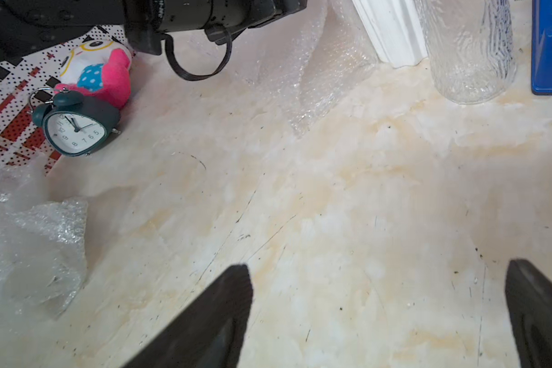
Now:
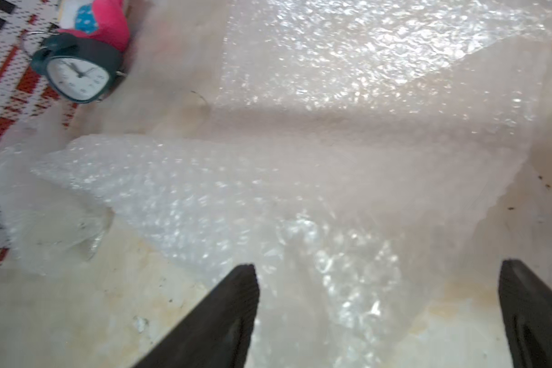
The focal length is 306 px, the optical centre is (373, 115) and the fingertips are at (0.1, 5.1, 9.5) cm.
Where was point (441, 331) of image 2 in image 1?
out of view
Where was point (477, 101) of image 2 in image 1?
[433, 188]
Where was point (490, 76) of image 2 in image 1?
[443, 171]
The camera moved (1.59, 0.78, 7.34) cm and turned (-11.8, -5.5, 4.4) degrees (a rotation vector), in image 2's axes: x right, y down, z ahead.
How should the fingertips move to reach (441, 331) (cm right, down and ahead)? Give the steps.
Match in image 1: out of view, so can't triangulate
Depth by eye ≈ 16.6 cm
Right of the camera ≈ 3.7 cm
Down from the camera ≈ 11.0 cm
Offset = (right, down, depth) - fingertips = (3.7, 11.0, 16.6) - (0.1, 5.1, 9.5) = (3.6, 5.9, 7.1) cm
Between the fingers? no
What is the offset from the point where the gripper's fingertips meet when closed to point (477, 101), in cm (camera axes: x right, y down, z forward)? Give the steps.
Match in image 1: (433, 188)
Lens distortion: small, but non-square pixels can throw off triangulation
Depth by eye ≈ 20.2 cm
Right of the camera = (x - centre x) * depth / focal length = (477 - 373) * 20.2 / 306 = 6.9 cm
Down from the camera = (y - centre y) * depth / focal length = (101 - 115) * 20.2 / 306 = -0.9 cm
Offset = (right, down, depth) - fingertips = (6.9, -0.9, 20.2) - (0.1, 5.1, 9.5) = (6.8, -6.0, 10.7) cm
Between the fingers? no
